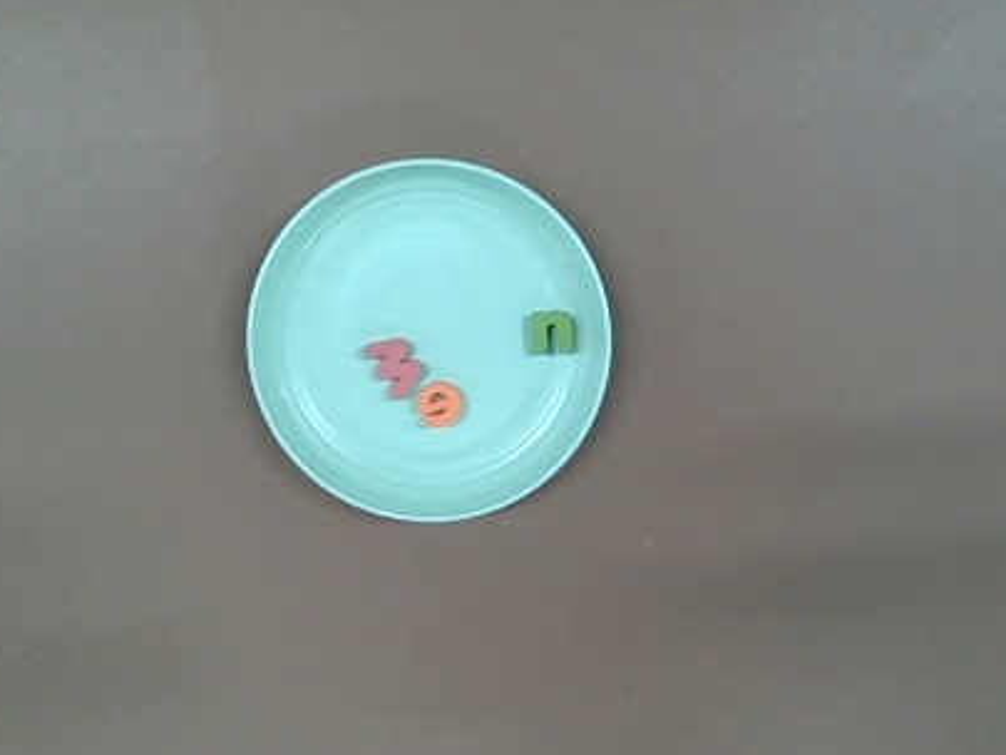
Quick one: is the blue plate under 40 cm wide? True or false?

True.

